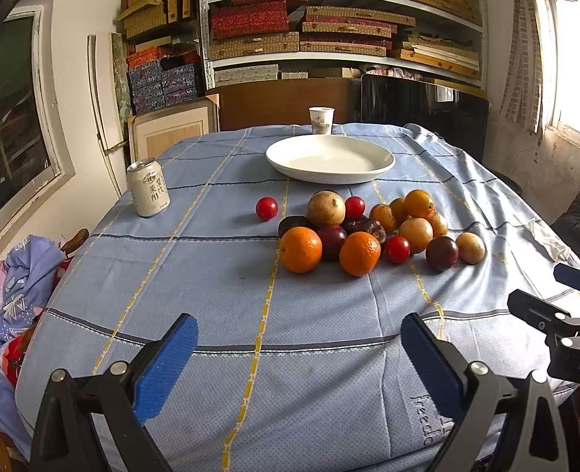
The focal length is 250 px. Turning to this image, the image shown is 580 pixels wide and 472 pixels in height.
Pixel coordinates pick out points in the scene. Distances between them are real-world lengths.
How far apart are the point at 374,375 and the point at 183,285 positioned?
0.215 metres

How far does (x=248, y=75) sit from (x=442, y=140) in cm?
119.9

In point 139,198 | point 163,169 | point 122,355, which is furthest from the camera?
point 163,169

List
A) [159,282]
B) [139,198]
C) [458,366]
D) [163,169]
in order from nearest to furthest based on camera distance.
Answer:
[458,366], [159,282], [139,198], [163,169]

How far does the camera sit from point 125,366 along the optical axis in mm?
62

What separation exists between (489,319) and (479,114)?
5.769 feet

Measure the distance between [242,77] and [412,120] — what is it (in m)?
1.081

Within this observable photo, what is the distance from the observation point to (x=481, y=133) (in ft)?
4.126

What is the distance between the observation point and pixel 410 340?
0.300ft

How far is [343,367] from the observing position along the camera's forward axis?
6.28 inches

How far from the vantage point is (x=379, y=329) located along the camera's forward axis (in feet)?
0.619

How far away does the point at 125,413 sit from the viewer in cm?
4.2

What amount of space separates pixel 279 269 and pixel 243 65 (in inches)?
59.34

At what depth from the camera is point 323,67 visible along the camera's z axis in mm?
1340

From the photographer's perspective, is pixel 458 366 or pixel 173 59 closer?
pixel 458 366

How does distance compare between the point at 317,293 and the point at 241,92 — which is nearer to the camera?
the point at 317,293

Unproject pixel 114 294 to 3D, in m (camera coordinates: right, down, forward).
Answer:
(-0.217, 0.069, 0.245)

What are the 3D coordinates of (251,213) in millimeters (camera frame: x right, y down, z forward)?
(-58, -34, 370)

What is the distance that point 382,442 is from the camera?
0.108 m

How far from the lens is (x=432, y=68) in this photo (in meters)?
1.170

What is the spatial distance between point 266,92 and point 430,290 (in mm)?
1463

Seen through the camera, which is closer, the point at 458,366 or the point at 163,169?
the point at 458,366

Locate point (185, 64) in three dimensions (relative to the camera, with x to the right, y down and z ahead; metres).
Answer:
(-0.713, -1.167, 1.284)
